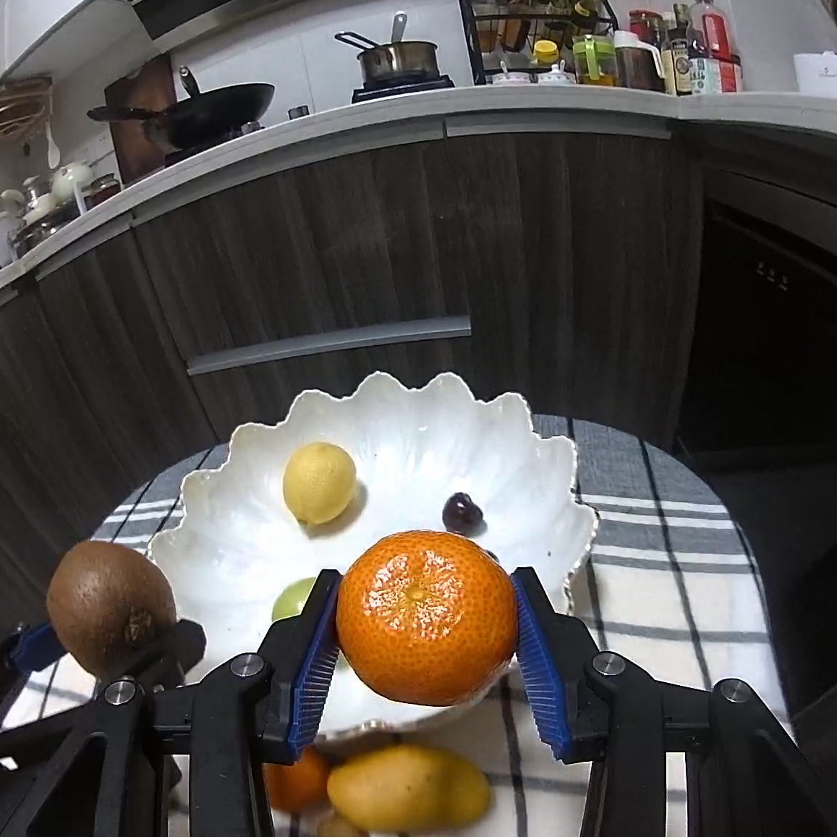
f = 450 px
Please compare the brown kiwi and the mango at <401, 788> and say which is nearer to the camera.
brown kiwi

width of the lemon at <320, 472>? I need it in meters.
0.053

Which is the closer of the two, the lemon at <320, 472> or the mandarin at <425, 615>?
mandarin

